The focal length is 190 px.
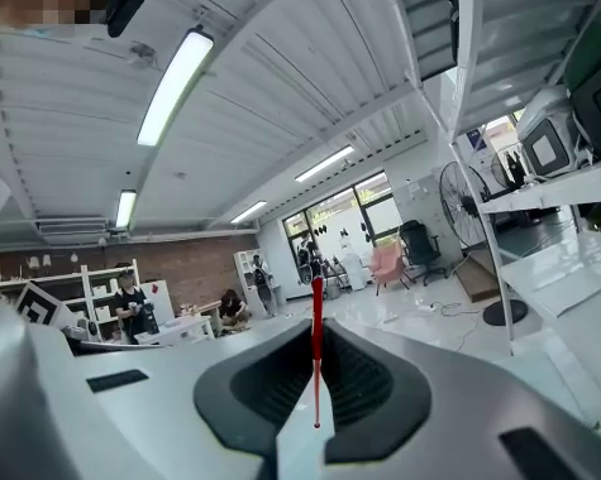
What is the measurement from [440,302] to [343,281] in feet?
8.71

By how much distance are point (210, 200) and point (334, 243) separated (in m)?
3.06

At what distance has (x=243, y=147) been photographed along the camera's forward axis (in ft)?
8.59

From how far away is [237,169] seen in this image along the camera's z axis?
316.0cm

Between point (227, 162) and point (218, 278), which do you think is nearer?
point (227, 162)

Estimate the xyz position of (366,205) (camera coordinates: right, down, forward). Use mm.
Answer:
(1543, -816, 4261)

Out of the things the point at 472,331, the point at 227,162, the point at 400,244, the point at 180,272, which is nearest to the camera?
the point at 472,331

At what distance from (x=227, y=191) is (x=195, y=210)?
1033 mm

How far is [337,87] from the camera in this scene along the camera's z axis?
6.229 ft

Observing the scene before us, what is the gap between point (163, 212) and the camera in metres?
3.73

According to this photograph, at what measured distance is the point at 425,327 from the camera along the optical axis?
1.66 meters

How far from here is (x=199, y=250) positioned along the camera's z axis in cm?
480.1

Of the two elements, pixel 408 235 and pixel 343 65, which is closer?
pixel 343 65

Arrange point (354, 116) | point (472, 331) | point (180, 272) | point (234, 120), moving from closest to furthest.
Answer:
point (472, 331) < point (234, 120) < point (354, 116) < point (180, 272)

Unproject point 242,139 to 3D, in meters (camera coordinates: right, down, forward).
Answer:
(-0.838, -1.386, 2.434)

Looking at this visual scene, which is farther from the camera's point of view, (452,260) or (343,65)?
(452,260)

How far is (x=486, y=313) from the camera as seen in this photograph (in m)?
1.25

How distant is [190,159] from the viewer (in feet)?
8.12

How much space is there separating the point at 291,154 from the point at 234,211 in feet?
7.01

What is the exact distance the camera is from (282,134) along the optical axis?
8.501 ft

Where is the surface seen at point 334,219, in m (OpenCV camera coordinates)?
(0.845, -0.518, 4.659)

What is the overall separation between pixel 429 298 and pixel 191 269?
16.529 feet

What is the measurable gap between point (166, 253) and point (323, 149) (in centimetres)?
428.2
